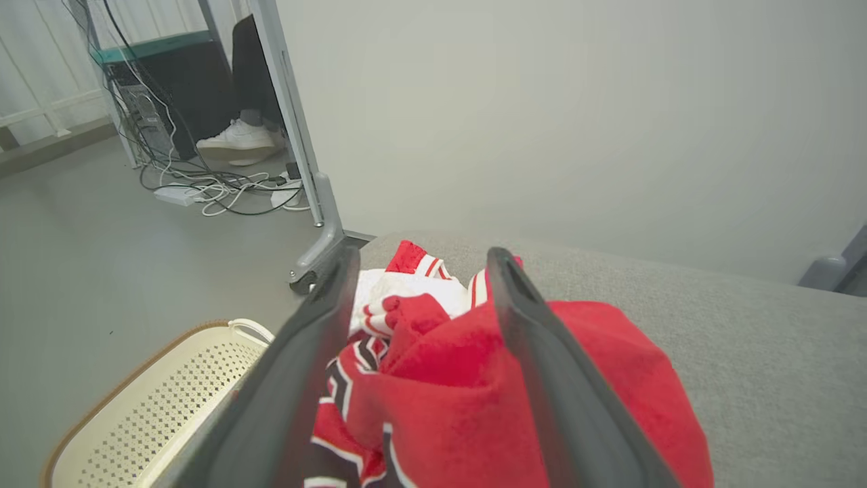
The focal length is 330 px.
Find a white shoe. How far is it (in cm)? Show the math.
Pixel: (245, 141)
Edge pixels: (201, 139), (274, 139)
Span in the image = 274 - 201 = 73 px
True span ≈ 27.1 cm
Depth = focal length · true span / span in the image = 330 · 27.1 / 73 = 122.5 cm
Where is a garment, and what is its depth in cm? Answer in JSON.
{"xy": [425, 417], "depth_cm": 9.0}
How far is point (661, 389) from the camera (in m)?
0.136
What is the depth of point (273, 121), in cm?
138.1
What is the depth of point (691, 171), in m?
0.473
